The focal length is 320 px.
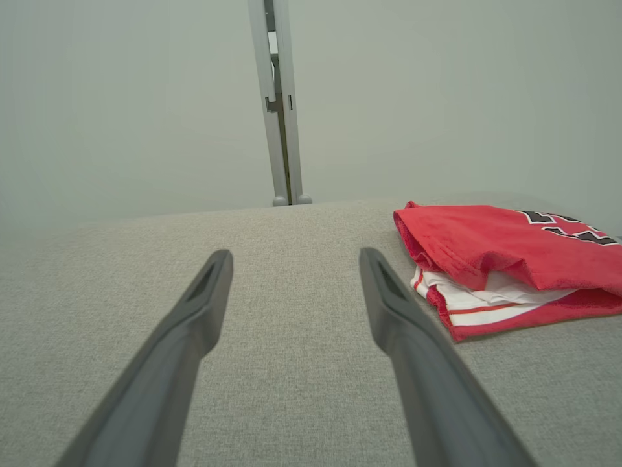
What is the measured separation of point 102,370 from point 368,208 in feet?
1.262

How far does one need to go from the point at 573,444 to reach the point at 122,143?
0.994 metres

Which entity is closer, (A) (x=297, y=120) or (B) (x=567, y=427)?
(B) (x=567, y=427)

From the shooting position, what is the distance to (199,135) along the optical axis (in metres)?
0.828

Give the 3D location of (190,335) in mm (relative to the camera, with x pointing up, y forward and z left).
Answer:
(-26, 78, 30)

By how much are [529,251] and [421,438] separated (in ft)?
1.005

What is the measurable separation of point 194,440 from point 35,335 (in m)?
0.209

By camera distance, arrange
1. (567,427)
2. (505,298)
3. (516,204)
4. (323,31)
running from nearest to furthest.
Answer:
1. (567,427)
2. (505,298)
3. (516,204)
4. (323,31)

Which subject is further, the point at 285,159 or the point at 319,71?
the point at 285,159

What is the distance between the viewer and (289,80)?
0.772 m

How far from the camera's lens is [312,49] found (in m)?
0.741

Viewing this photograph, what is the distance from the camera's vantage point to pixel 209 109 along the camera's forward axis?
800 mm

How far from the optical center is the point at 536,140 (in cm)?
83.8

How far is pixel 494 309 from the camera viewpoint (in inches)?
10.68

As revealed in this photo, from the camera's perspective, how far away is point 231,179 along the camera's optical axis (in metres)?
0.889

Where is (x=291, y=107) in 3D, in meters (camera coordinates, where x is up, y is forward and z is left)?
(0.316, 0.801, 0.048)

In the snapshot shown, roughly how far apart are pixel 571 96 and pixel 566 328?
77.5 cm

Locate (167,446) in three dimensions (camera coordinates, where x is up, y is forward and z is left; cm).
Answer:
(-4.2, 6.0, 2.8)

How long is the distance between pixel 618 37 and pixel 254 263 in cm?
95.4

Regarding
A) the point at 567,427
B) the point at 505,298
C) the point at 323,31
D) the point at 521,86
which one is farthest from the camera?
the point at 521,86

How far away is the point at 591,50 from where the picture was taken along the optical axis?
29.06 inches

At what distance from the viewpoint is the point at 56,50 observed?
716 mm

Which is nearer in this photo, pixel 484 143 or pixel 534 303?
pixel 534 303
